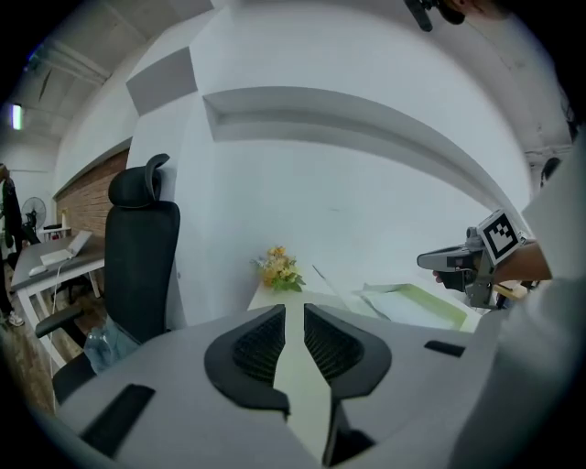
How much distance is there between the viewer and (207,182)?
0.54m

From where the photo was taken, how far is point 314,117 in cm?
51.1

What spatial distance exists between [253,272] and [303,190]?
1.419 ft

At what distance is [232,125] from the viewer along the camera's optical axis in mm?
514

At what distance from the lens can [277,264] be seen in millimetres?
471

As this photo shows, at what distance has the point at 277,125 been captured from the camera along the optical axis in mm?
518

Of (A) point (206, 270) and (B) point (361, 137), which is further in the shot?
(A) point (206, 270)

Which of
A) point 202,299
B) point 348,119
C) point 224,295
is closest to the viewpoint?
point 348,119

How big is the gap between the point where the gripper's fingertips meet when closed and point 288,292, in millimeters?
365

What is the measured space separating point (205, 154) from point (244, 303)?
2.399 ft

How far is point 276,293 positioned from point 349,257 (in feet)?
1.24

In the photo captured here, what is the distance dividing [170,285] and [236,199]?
0.45 meters

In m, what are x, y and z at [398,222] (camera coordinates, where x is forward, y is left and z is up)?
(0.590, -0.519, 0.065)

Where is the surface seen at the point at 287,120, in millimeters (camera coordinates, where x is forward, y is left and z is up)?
(514, 27, 513)

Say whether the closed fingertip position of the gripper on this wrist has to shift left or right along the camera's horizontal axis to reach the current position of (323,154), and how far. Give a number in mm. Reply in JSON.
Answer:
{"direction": "right", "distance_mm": 120}

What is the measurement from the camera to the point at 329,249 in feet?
2.00

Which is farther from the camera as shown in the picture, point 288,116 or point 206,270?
point 206,270

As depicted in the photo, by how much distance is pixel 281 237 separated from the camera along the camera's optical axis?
59.7 cm

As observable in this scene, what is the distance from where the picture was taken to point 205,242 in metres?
0.58

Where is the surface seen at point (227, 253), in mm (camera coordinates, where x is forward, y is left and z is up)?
(604, 309, -85)

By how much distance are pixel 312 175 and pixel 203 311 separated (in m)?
0.83

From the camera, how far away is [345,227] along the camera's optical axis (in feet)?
1.95

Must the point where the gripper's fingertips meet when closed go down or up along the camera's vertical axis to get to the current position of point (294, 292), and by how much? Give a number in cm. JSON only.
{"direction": "down", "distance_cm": 14.5}

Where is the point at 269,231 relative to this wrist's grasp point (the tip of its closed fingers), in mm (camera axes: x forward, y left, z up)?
(482, 114, 70)

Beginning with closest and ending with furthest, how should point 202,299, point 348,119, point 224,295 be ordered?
point 348,119 < point 202,299 < point 224,295

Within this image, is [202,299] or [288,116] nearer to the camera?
[288,116]

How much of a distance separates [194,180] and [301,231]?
491mm
